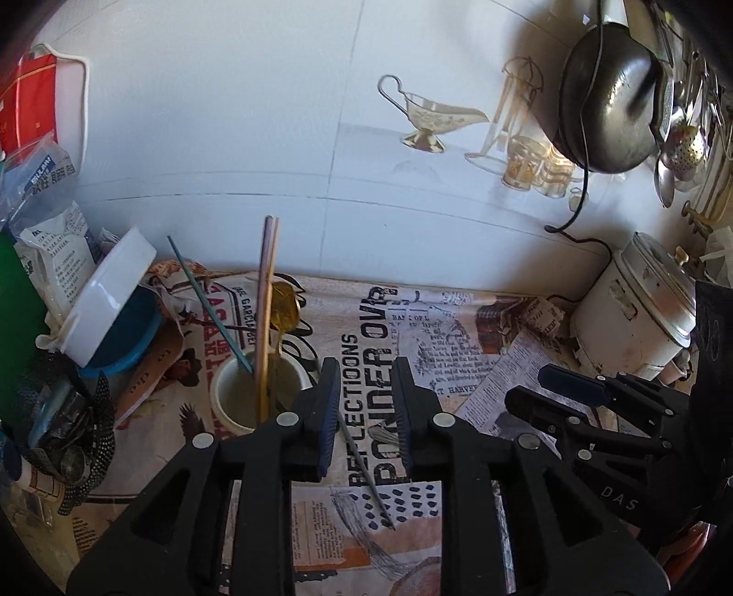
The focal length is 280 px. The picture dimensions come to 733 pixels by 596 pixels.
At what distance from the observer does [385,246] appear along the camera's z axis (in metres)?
0.385

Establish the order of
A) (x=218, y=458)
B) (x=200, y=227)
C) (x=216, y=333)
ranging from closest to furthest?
(x=218, y=458), (x=200, y=227), (x=216, y=333)

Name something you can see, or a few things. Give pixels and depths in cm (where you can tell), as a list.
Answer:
- gold spoon [284, 307]: 24.3 cm
- black cord [577, 212]
- dark pan [609, 115]
- white rice cooker [642, 312]
- grey chopstick [365, 473]: 26.4 cm

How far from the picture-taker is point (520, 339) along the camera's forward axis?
46.4 centimetres

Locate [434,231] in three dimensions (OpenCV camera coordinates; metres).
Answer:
(0.093, -0.088, 0.373)

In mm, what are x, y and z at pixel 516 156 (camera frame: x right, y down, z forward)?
(193, -180, 295)

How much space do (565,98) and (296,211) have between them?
14.12 inches

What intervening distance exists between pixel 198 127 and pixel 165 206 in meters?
0.119

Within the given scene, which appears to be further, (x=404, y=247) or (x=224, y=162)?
(x=404, y=247)

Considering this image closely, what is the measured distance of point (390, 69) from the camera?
0.219 metres

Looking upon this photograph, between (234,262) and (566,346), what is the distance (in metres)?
0.636

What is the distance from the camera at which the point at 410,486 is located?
0.263 metres

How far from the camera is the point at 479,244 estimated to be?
1.297 ft

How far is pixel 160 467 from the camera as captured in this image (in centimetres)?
20.7

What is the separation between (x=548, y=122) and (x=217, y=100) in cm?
39.7

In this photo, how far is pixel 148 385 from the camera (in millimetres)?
248

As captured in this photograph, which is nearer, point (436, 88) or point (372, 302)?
point (436, 88)

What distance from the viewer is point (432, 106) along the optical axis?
251mm
